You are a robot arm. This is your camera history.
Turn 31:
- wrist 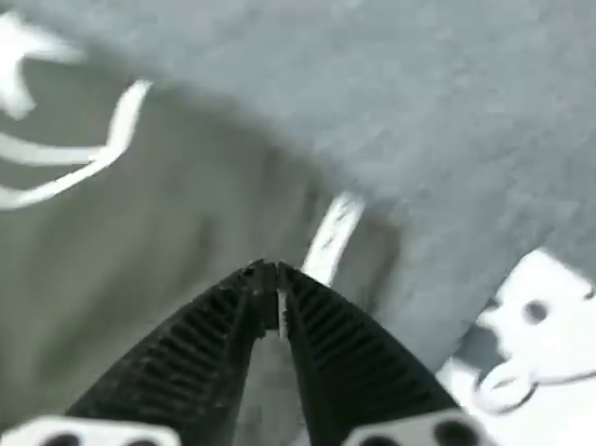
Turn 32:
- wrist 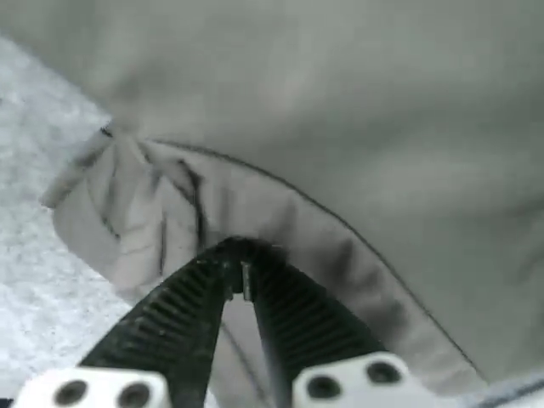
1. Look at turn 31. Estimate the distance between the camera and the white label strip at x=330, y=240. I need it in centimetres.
19.5 cm or so.
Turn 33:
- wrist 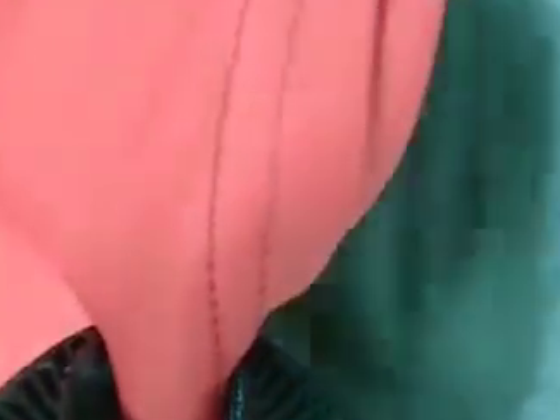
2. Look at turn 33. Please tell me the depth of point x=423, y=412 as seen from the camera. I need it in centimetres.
Depth: 24.1 cm.
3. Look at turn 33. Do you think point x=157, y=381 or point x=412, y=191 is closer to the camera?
Going with point x=157, y=381.
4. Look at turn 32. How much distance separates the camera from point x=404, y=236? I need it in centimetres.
It's roughly 11.5 cm from the lens.
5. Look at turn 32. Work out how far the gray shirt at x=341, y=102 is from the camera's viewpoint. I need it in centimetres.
I'd say 9.6 cm.
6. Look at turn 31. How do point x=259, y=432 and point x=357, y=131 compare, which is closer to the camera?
The closer one is point x=357, y=131.
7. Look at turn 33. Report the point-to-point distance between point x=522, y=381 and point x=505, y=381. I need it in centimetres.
About 0.5 cm apart.
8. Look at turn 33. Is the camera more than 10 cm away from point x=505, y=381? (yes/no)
yes
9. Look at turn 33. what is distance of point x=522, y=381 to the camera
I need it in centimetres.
About 24.3 cm from the camera.
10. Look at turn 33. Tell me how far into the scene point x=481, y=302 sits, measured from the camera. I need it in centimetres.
I'd estimate 23.9 cm.
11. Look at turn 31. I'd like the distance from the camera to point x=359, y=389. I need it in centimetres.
9.1 cm or so.
